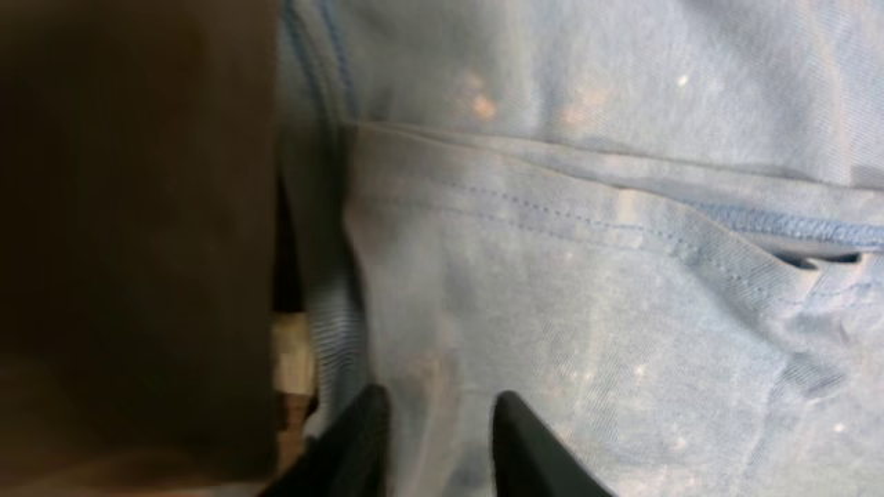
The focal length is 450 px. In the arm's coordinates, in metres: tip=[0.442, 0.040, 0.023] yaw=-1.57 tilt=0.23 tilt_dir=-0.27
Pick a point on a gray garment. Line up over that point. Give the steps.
Gray garment: at (615, 205)
Where the gripper would land: (435, 354)
Error right in the picture ≈ 0.045 m
Error up in the picture ≈ 0.040 m
Picture right, in the arm's axes = (cos(yaw), sin(yaw)) = (cos(-1.57), sin(-1.57)) = (0.001, -1.000)
Picture up, in the arm's axes = (-sin(yaw), cos(yaw)) = (1.000, 0.001)
Move = error right × picture right + error up × picture up = 0.045 × (0.001, -1.000) + 0.040 × (1.000, 0.001) = (0.040, -0.045) m
Target = tip + move = (0.442, 0.040) + (0.040, -0.045) = (0.482, -0.005) m
Length of the move = √(0.040² + (-0.045)²) = 0.060 m
Lined up to begin with (within 0.02 m)? 0.060 ≥ 0.02, so no
